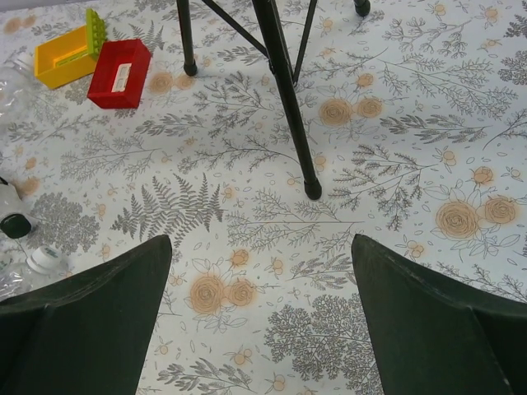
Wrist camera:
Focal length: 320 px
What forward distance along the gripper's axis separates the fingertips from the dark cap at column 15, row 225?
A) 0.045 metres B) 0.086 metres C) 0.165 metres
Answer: C
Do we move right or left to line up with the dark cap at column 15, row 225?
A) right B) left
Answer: B
